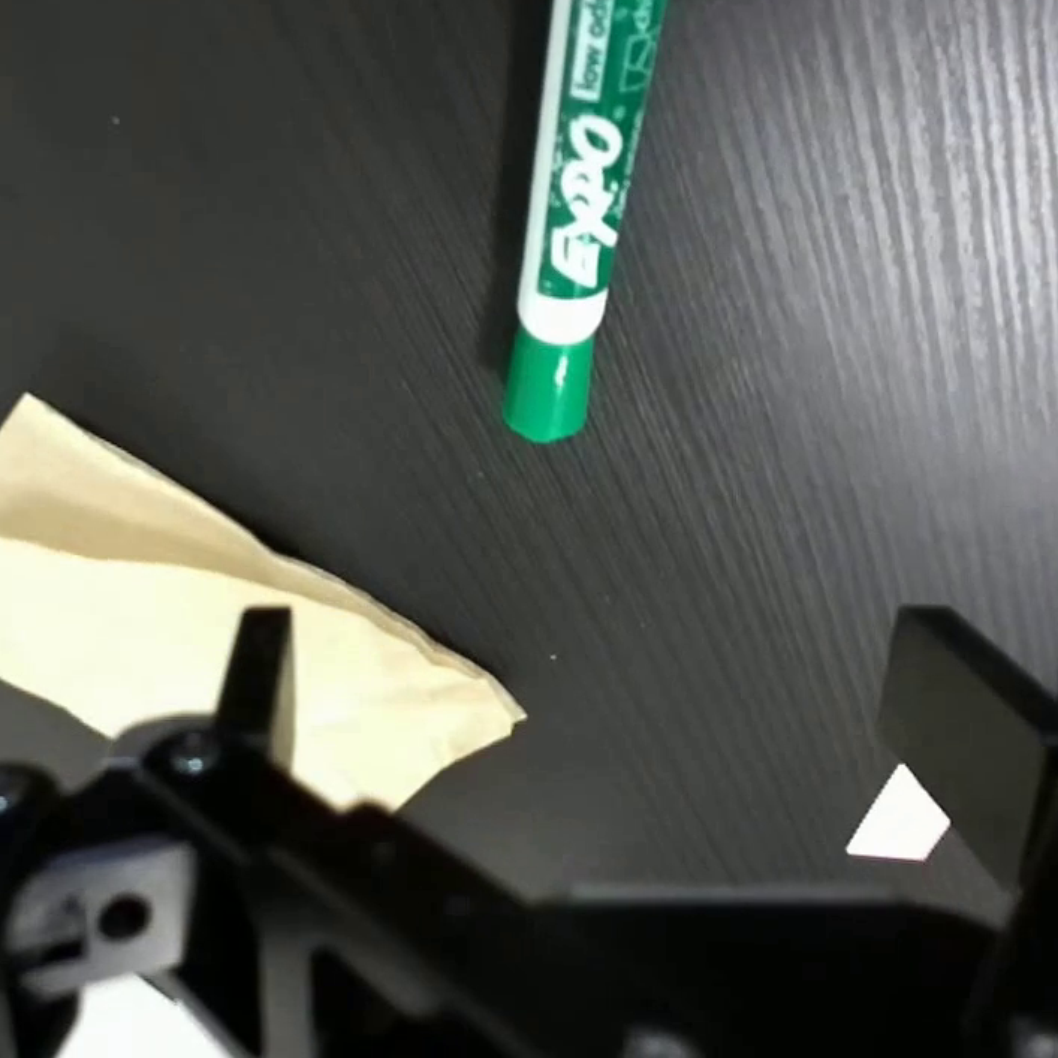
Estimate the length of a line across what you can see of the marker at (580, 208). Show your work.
True size: about 1.7 cm
Edge pixels: (529, 201), (623, 214)
Size in pixels = sqrt((623 - 529)^2 + (214 - 201)^2) = 95 px
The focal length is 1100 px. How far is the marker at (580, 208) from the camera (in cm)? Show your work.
Distance from the camera = focal length * true size / size in pixels = 1100 * 1.7 / 95 = 19.7 cm
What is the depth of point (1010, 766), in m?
0.128
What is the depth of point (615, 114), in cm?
18.7
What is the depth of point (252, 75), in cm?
20.3
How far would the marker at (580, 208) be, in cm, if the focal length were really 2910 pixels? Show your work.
Distance from the camera = focal length * true size / size in pixels = 2910 * 1.7 / 95 = 52.1 cm
